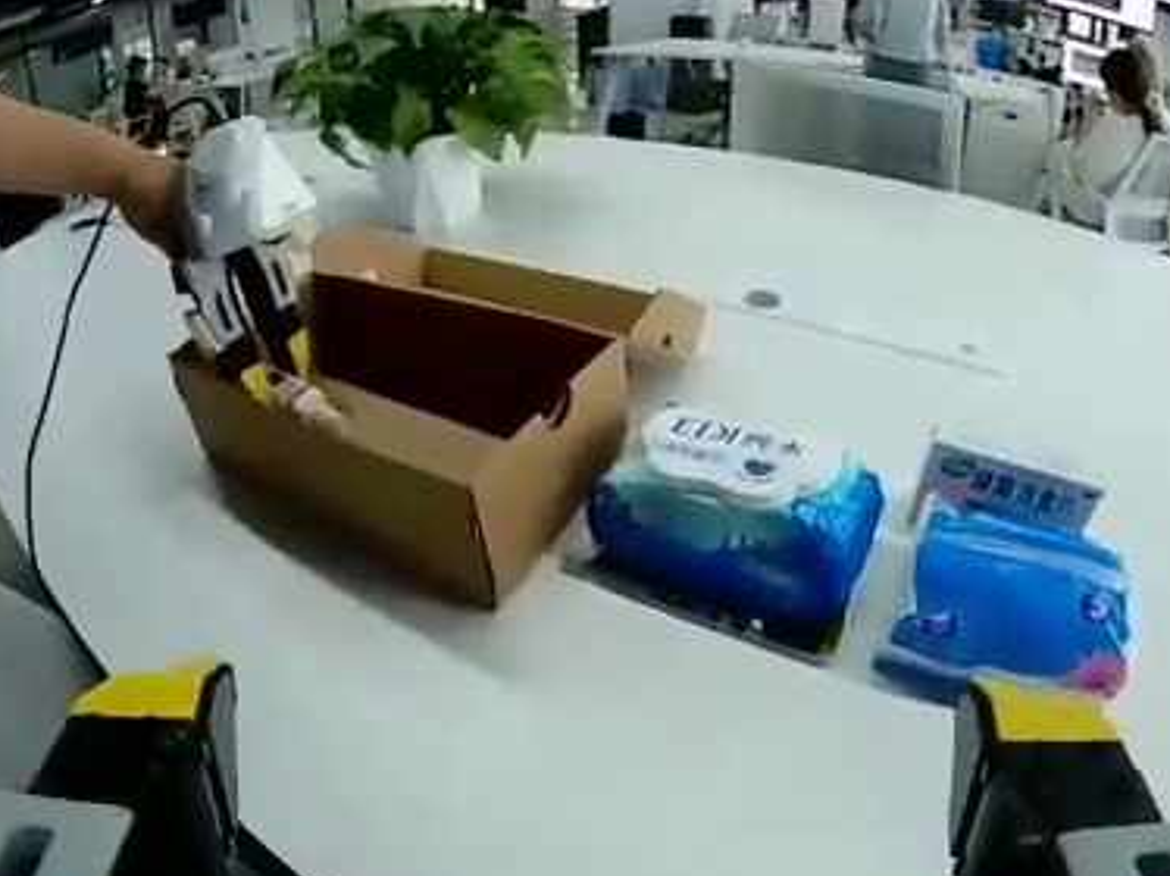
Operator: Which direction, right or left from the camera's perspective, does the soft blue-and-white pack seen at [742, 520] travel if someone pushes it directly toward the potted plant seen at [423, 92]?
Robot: left
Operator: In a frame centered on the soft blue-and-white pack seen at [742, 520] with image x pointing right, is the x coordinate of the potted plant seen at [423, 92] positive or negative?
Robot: negative
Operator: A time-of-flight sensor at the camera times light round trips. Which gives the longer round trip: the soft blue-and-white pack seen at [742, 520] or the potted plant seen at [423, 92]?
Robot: the potted plant
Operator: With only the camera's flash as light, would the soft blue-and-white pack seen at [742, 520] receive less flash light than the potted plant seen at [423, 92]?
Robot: no
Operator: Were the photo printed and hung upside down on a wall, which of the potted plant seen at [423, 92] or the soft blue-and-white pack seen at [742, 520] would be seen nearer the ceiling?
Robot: the soft blue-and-white pack
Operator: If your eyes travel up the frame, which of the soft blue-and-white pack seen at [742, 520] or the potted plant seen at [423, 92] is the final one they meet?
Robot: the potted plant
